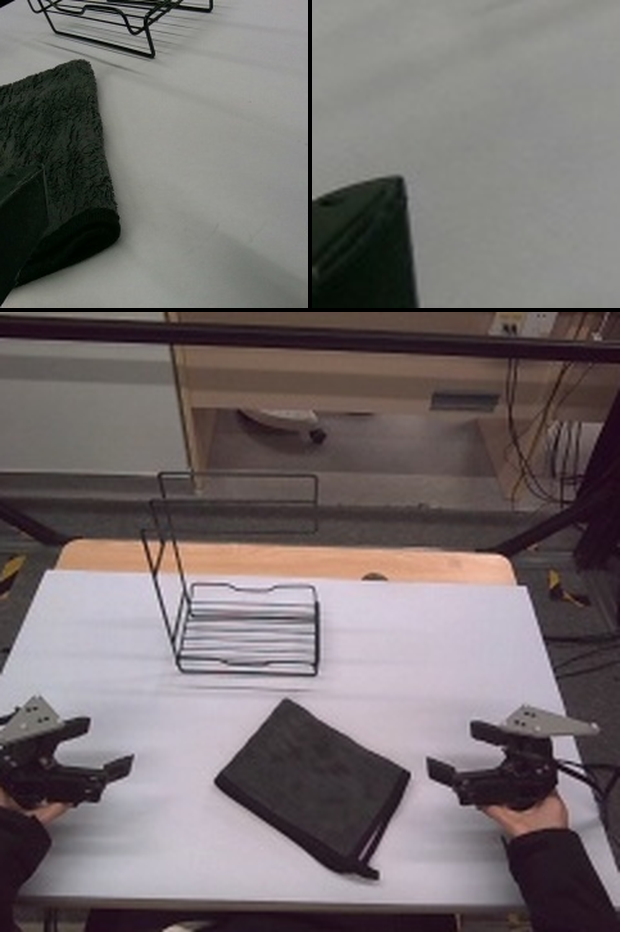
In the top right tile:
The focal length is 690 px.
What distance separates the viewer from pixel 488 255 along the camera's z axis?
163 millimetres

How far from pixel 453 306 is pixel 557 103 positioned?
0.065 metres

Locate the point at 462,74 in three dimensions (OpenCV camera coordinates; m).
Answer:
(0.000, -0.022, 0.200)

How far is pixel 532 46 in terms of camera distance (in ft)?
0.676

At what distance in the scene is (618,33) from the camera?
207 millimetres

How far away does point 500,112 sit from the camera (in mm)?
190

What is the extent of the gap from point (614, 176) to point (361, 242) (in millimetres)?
105

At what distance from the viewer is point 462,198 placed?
0.174m

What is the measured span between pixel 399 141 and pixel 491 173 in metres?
0.026

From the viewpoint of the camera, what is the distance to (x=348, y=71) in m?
0.205

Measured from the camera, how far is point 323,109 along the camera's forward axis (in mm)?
196

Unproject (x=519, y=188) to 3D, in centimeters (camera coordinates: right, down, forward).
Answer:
(1.4, 0.9, 17.4)

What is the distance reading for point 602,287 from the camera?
0.507ft

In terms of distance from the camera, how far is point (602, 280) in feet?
0.511

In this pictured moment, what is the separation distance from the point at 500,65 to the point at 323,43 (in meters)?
0.051

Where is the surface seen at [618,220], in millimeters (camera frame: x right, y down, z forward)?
(37, 16, 165)
